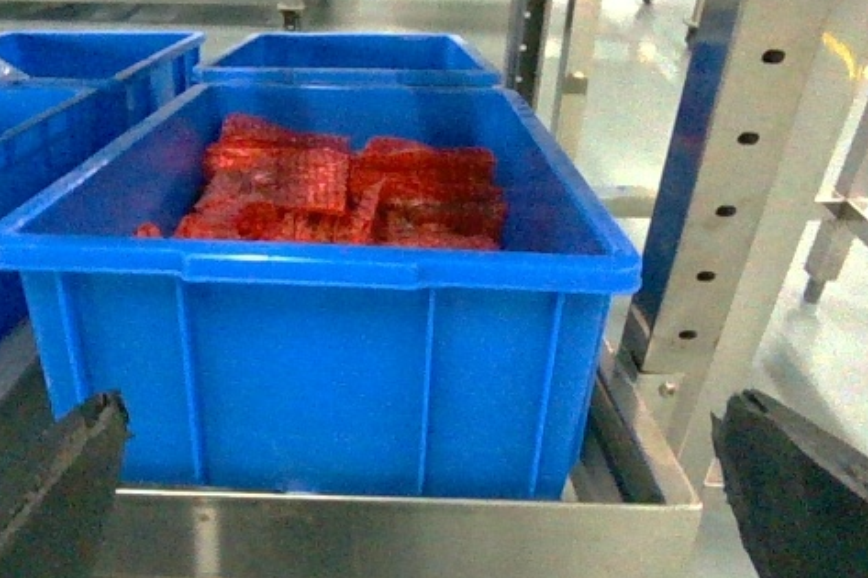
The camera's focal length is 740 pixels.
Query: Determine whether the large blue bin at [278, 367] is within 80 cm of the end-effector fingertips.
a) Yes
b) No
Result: a)
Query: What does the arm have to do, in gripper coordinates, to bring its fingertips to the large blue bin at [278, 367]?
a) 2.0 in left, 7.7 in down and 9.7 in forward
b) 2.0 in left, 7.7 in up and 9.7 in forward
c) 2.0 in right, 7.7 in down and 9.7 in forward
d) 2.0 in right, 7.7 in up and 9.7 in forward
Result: a)
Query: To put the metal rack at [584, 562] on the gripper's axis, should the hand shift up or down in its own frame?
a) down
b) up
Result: a)
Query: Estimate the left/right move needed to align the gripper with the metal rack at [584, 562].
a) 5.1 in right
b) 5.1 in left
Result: a)
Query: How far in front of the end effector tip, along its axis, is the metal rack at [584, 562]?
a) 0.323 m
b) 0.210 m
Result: b)
